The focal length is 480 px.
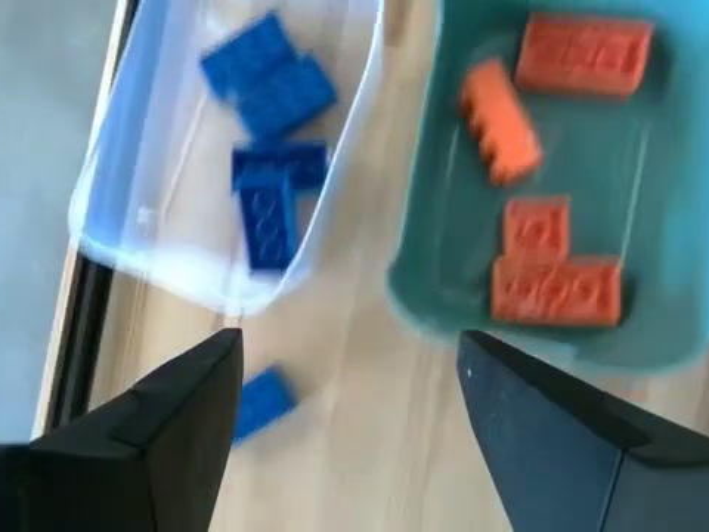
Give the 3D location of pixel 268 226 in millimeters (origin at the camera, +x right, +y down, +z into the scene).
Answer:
(-55, -24, 298)

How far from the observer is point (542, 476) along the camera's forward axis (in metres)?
0.078

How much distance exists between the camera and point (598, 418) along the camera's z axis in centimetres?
6.9

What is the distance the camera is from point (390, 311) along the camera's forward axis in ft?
1.020

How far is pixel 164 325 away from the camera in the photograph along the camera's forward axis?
0.334m

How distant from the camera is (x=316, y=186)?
30.7cm

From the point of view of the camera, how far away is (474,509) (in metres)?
0.296

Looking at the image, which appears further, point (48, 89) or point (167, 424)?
point (48, 89)

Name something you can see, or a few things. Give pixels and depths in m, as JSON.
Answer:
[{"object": "loose blue block", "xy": [266, 402], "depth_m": 0.303}]

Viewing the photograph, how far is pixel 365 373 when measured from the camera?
31.1 cm

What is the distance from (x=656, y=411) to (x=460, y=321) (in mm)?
121

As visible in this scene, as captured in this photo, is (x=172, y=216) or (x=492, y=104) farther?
(x=172, y=216)

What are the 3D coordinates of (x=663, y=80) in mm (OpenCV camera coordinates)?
(176, -106, 286)

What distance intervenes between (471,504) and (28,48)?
1708 millimetres

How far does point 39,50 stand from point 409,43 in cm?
151.8

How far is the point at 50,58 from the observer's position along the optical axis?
1.351 meters

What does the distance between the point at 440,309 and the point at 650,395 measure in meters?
0.127

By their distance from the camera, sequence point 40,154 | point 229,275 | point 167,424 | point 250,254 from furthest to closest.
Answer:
point 40,154 → point 229,275 → point 250,254 → point 167,424
